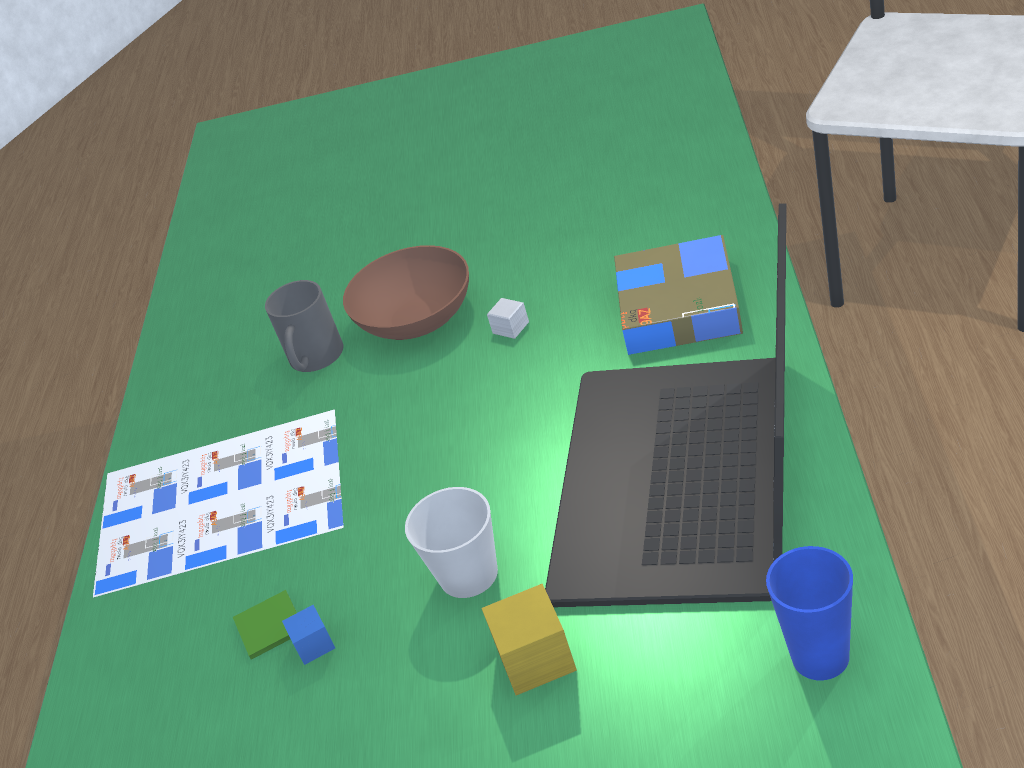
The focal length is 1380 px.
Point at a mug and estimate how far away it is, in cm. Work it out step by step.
Location: (304, 325)
Edges: (287, 284), (322, 368)
Size in the image = √((322 − 287)² + (368 − 284)²) = 91 px
True size ≈ 11.9 cm
Distance from the camera = focal length × true size ÷ size in the image = 1380 × 11.9 ÷ 91 = 180.5 cm
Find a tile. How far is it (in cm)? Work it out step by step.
Location: (265, 624)
Edges: (241, 638), (295, 610)
Size in the image = √((295 − 241)² + (638 − 610)²) = 61 px
True size ≈ 6.3 cm
Distance from the camera = focal length × true size ÷ size in the image = 1380 × 6.3 ÷ 61 = 142.5 cm
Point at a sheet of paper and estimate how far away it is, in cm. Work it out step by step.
Location: (219, 503)
Edges: (100, 535), (338, 468)
Size in the image = √((338 − 100)² + (535 − 468)²) = 247 px
True size ≈ 29.6 cm
Distance from the camera = focal length × true size ÷ size in the image = 1380 × 29.6 ÷ 247 = 165.4 cm
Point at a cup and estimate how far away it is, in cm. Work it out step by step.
Location: (810, 589)
Edges: (809, 546), (809, 678)
Size in the image = 678 − 546 = 132 px
True size ≈ 12.4 cm
Distance from the camera = focal length × true size ÷ size in the image = 1380 × 12.4 ÷ 132 = 129.6 cm
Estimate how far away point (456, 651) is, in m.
1.381
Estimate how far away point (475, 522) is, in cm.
144.6
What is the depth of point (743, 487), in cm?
143.9
